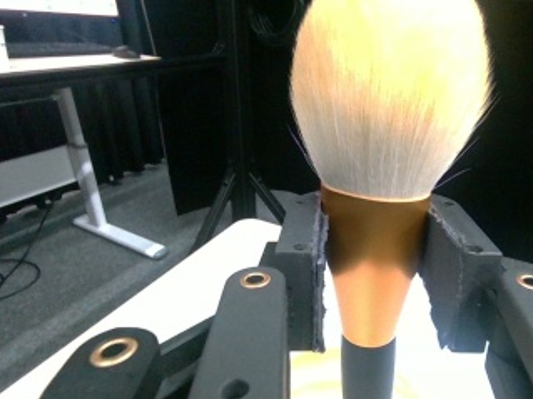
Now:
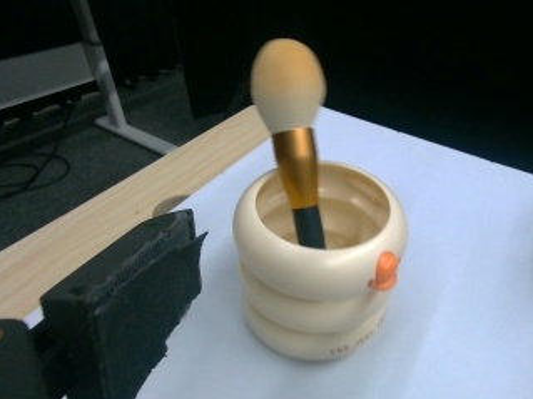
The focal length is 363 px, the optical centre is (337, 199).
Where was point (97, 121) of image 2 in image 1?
[76, 220]
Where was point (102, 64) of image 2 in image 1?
[86, 165]
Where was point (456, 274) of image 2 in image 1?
out of view
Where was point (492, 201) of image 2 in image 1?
hidden
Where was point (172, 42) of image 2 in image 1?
[159, 138]
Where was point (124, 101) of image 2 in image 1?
[106, 198]
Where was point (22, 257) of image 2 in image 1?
out of view
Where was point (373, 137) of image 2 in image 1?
hidden
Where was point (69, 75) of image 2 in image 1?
[50, 178]
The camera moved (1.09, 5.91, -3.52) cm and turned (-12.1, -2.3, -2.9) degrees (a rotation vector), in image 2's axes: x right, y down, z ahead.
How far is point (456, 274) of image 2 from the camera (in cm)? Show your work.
Match in image 1: out of view, so can't triangulate
Estimated depth ~ 30.4 cm
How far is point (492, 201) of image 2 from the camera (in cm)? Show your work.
Match in image 1: hidden, so can't triangulate
Estimated depth ~ 38.4 cm
